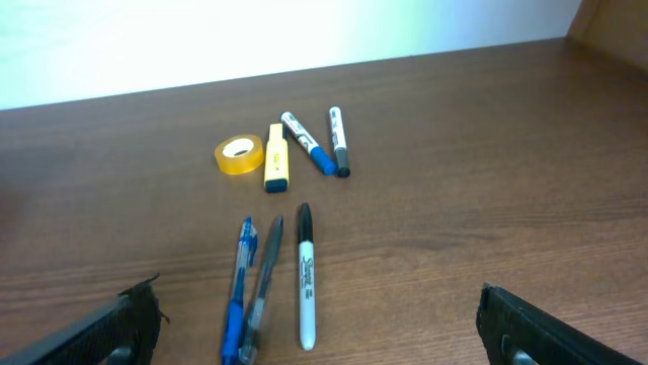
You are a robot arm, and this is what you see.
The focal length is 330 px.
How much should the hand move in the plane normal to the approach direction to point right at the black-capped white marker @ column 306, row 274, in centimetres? Aligning the claw with the black-capped white marker @ column 306, row 274 in gripper coordinates takes 1.3 cm to the left and 10.4 cm down.
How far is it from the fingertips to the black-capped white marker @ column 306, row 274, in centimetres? The distance separating the black-capped white marker @ column 306, row 274 from the fingertips is 17.1 cm.
